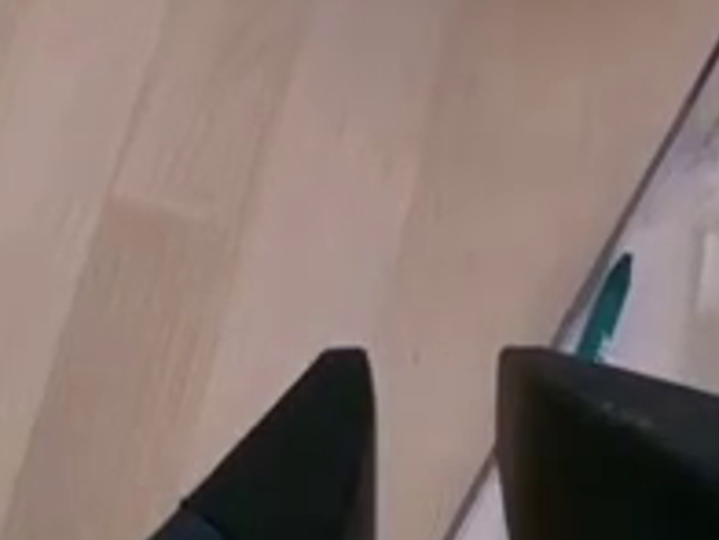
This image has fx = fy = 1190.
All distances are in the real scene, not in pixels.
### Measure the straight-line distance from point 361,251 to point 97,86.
104mm

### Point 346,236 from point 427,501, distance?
85mm

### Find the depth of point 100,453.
358mm

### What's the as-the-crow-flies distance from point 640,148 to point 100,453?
197mm

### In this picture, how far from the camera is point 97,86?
391mm

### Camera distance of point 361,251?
378mm

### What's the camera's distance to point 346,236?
380mm

